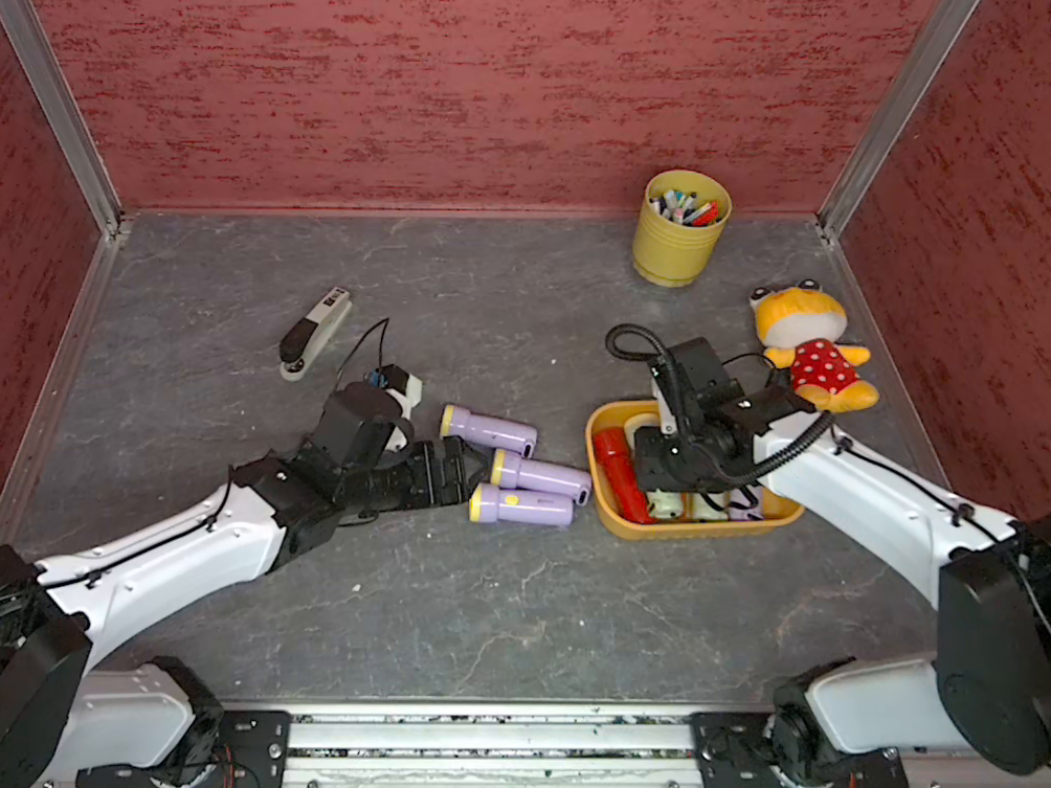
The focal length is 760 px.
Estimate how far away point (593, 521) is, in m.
0.910
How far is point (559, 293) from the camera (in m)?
1.140
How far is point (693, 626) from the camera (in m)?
0.840
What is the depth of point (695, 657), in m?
0.818
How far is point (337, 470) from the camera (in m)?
0.651
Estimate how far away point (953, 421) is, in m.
0.993
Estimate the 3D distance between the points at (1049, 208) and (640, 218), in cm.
45.7
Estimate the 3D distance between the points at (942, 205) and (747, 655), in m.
0.644
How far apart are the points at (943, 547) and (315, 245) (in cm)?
91.8
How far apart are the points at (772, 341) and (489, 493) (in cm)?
45.8
